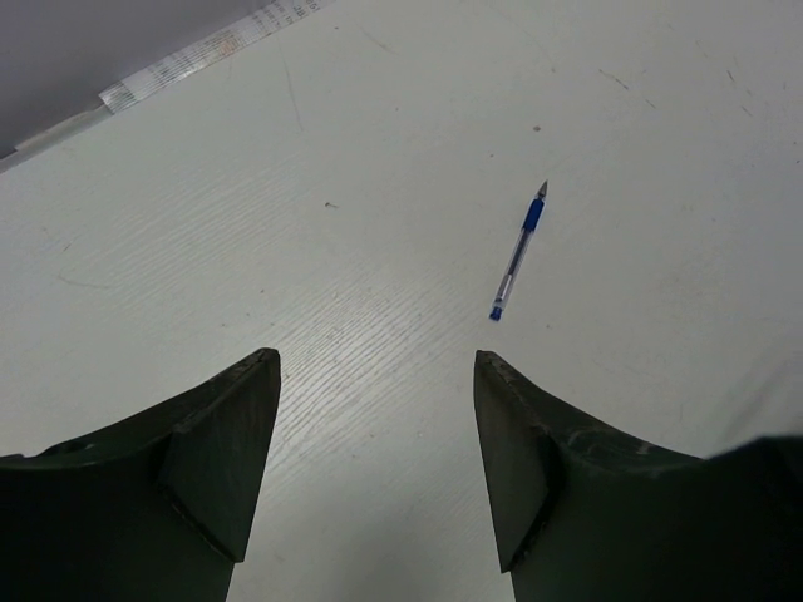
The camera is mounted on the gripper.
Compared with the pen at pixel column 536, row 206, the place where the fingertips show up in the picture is lower.
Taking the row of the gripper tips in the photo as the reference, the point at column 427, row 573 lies below it.
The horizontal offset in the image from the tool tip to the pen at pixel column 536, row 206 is 0.127 meters to the right.
